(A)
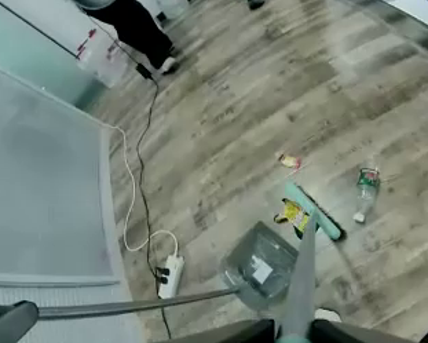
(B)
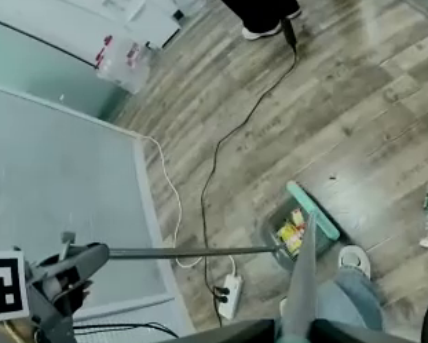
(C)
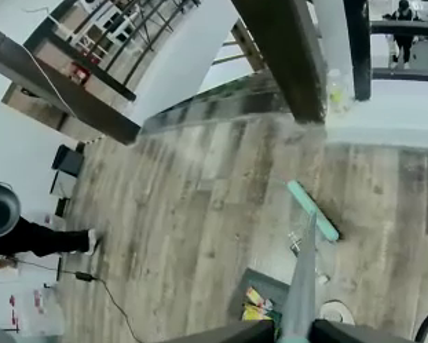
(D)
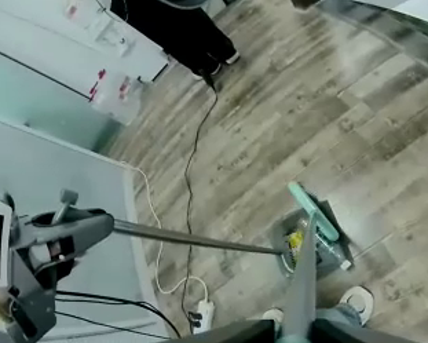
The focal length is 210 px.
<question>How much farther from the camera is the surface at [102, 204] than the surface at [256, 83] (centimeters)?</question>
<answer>35.8 cm.</answer>
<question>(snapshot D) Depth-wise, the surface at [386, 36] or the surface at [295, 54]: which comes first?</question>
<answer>The surface at [386, 36].</answer>
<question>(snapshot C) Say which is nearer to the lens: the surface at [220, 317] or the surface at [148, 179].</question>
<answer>The surface at [220, 317].</answer>
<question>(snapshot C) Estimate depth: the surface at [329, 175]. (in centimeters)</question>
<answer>69.3 cm.</answer>
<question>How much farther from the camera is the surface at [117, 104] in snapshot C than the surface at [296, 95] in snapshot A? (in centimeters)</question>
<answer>97.0 cm.</answer>
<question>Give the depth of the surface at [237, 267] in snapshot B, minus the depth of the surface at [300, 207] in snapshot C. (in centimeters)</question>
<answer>15.6 cm.</answer>
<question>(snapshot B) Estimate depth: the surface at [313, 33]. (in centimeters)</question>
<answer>94.6 cm.</answer>
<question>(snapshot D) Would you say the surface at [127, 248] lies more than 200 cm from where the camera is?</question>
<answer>No.</answer>
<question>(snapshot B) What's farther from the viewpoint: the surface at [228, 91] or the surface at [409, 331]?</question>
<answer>The surface at [228, 91].</answer>
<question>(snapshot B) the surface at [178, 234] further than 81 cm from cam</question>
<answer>Yes.</answer>
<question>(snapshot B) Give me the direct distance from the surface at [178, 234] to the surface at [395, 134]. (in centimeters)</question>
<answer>117.4 cm.</answer>
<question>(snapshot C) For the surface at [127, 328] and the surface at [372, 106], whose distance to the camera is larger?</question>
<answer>The surface at [127, 328].</answer>
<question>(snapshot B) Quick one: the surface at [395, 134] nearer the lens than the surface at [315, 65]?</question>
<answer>Yes.</answer>
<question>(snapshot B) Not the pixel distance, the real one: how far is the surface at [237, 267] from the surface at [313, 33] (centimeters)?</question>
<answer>121.5 cm.</answer>
